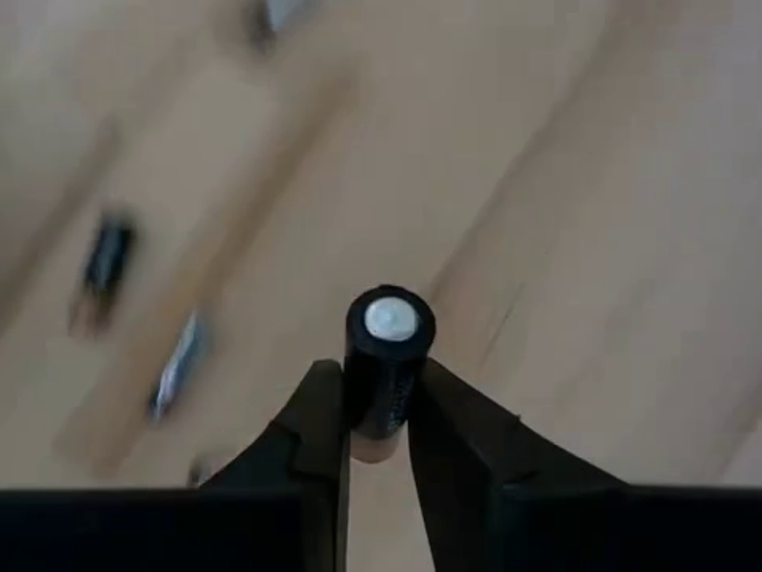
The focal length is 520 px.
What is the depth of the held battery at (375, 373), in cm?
8.1
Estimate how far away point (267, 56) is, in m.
0.212
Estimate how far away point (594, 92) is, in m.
0.207
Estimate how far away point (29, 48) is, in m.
0.215
